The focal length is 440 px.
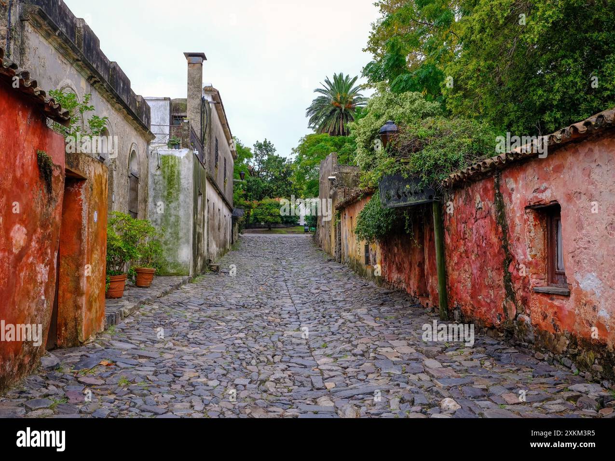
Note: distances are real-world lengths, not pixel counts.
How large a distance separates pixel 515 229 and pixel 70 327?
619 centimetres

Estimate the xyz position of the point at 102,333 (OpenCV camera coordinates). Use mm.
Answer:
(-3105, 1560, 6722)

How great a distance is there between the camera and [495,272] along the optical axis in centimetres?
668

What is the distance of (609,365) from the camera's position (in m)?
4.42

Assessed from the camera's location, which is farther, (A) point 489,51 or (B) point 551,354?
(A) point 489,51

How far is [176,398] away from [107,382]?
0.90 meters

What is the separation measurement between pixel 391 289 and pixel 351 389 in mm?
6946

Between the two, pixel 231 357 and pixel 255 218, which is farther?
pixel 255 218

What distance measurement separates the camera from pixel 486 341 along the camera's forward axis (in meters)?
6.60

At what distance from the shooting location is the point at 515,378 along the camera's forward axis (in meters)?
4.96

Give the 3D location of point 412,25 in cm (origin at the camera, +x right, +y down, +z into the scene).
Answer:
(435, -853, 1850)

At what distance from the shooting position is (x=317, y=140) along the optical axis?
3350 cm

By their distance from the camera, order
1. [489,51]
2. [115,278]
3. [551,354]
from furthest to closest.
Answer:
1. [489,51]
2. [115,278]
3. [551,354]

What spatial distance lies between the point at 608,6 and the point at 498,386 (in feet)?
36.2

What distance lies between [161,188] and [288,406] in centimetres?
1072

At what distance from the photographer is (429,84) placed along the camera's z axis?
56.6 ft

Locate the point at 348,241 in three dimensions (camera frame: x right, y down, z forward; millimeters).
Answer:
(1614, 428, 17522)

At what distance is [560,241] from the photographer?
5.59m

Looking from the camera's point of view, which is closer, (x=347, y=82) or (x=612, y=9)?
(x=612, y=9)

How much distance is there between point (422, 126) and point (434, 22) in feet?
33.9

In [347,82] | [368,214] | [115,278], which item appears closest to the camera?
[115,278]

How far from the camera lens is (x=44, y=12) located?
24.0 feet
